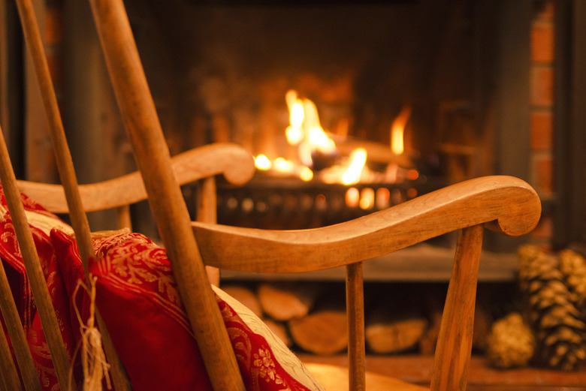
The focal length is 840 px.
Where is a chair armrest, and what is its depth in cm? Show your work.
Location: (376, 230)
Edges: (204, 260), (538, 200)
Span in the image = √((538 − 204)² + (260 − 200)²) = 339 px
Real span ≈ 39.1 cm
Depth = focal length × real span ÷ span in the image = 840 × 39.1 ÷ 339 = 96.9 cm
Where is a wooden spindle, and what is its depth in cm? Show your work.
Location: (209, 218)
Edges: (206, 178), (214, 284)
Span in the image = √((214 − 206)² + (284 − 178)²) = 106 px
Real span ≈ 17.1 cm
Depth = focal length × real span ÷ span in the image = 840 × 17.1 ÷ 106 = 135.5 cm
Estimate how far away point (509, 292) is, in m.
1.976
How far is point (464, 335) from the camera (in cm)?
99.9
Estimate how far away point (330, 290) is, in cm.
202.3
